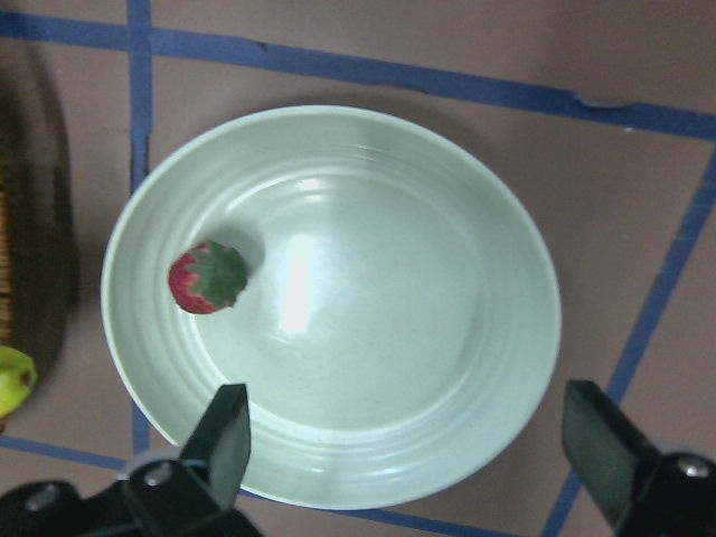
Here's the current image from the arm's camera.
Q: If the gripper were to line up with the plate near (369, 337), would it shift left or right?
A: left
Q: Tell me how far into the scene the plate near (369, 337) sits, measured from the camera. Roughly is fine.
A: approximately 249 mm
